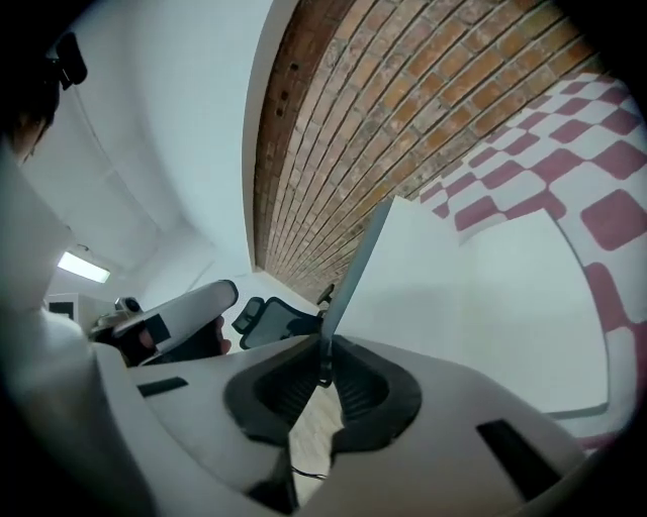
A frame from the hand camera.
further back: pixel (x=344, y=220) or pixel (x=192, y=214)	Pixel (x=192, y=214).
camera range to pixel (x=296, y=117)	0.46 m.
dist pixel (x=278, y=280) to pixel (x=451, y=183)	2.45 m.
farther from camera (pixel (x=278, y=280) vs pixel (x=235, y=228))	Pixel (x=278, y=280).
Distance (pixel (x=192, y=214), pixel (x=187, y=223))	0.91 m.
camera range gap pixel (x=187, y=223) over pixel (x=451, y=183)	1.93 m.
